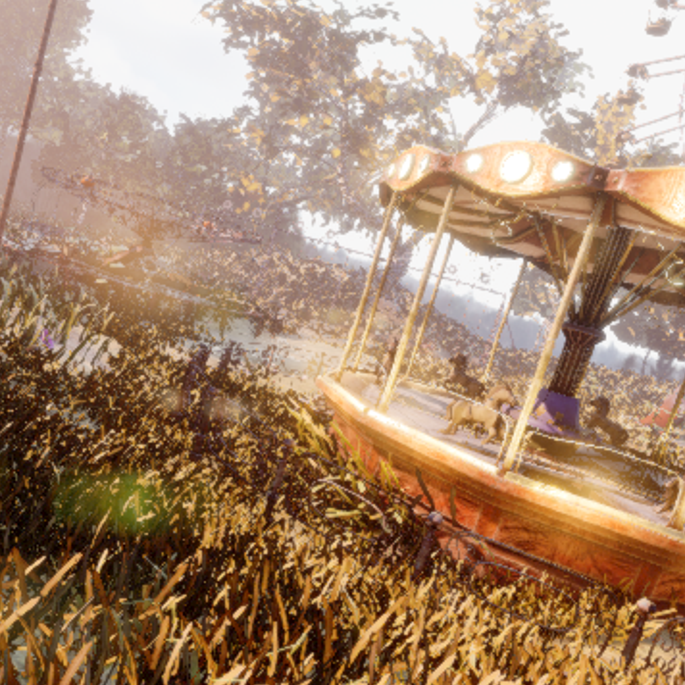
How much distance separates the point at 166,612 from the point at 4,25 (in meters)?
86.7

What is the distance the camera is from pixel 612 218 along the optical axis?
797 cm

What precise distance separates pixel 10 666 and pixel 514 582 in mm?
6508

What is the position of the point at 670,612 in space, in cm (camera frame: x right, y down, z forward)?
(369, 308, 727)

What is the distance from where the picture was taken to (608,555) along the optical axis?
24.5ft

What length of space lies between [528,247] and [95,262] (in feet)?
59.6

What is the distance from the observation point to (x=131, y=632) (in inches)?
106

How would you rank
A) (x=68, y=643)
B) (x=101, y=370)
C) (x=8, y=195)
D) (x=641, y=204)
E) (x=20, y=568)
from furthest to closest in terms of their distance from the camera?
1. (x=8, y=195)
2. (x=101, y=370)
3. (x=641, y=204)
4. (x=20, y=568)
5. (x=68, y=643)

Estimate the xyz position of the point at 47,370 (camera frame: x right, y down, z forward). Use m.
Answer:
(-4.34, 0.41, 8.65)

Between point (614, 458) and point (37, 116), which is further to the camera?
point (37, 116)

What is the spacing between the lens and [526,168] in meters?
7.45

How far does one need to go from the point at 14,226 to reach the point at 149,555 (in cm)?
3993

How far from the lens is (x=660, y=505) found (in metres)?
9.10

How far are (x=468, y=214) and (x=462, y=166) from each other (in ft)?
8.18

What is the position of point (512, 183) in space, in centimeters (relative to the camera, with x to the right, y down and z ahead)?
(199, -188, 756)

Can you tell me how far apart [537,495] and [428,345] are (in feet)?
137

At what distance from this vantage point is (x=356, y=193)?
5720cm

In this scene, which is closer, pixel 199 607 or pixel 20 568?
pixel 20 568

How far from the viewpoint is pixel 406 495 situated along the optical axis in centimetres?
841

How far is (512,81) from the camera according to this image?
2358 inches

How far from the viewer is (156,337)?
17.0 m

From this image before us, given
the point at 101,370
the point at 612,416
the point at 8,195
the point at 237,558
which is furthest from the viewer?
the point at 612,416
